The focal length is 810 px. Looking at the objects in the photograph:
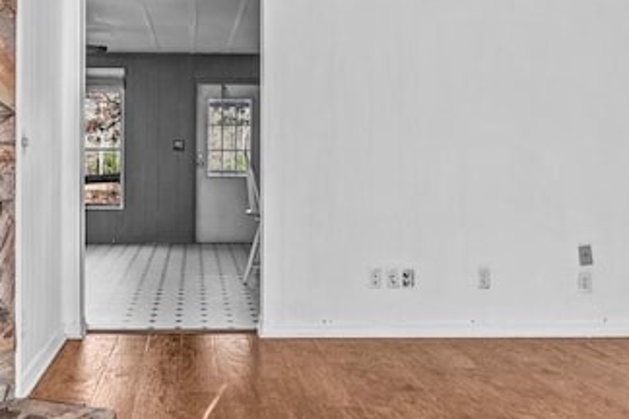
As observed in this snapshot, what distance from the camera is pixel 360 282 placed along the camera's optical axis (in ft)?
16.9

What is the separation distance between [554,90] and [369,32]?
1212 millimetres

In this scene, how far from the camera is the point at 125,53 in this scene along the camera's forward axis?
9.18 meters

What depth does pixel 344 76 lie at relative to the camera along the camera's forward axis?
5.02 meters

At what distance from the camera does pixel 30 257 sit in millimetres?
3749

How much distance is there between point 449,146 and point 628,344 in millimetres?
1549

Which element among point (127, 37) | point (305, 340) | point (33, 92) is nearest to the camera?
point (33, 92)

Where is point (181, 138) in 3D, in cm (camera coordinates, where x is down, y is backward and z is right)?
(-84, -941, -157)

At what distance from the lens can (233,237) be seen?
9547 mm

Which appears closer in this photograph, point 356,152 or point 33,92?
point 33,92

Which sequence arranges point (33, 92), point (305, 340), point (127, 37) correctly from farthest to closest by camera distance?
1. point (127, 37)
2. point (305, 340)
3. point (33, 92)

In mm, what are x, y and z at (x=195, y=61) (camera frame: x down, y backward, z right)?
(-1752, -9315, -1403)

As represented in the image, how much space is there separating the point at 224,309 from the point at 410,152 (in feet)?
5.90

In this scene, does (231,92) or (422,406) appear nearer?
(422,406)

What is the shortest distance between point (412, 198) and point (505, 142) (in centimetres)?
68

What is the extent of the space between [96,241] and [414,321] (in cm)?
519

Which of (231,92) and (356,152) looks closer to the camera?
(356,152)

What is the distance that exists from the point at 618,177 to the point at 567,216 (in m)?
0.40

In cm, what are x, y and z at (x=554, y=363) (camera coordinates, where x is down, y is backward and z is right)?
(82, -467, 127)

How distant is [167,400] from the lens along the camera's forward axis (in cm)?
375

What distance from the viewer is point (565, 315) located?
17.6 ft

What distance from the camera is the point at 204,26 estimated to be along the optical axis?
7.40 metres

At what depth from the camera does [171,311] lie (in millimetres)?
5742
